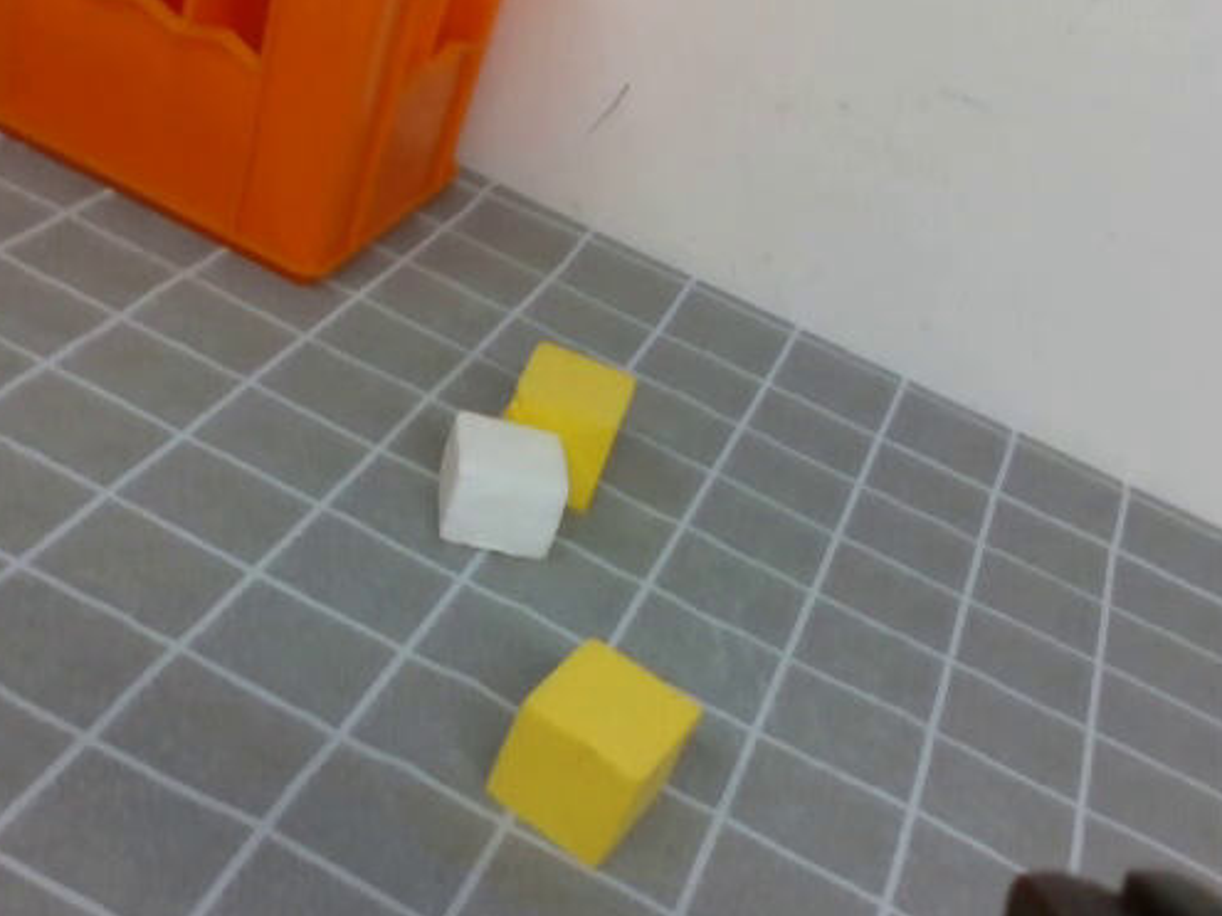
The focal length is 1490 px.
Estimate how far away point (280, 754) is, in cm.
37.2
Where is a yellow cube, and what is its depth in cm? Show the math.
Location: (598, 734)
Endpoints: (535, 830), (642, 669)
Size in the image = sqrt((642 - 535)^2 + (830 - 669)^2) = 193 px
Physical size: about 4.9 cm
Distance from the camera = focal length * physical size / size in the image = 1490 * 4.9 / 193 = 37.8 cm
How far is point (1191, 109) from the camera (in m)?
0.533
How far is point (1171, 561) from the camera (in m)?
0.578
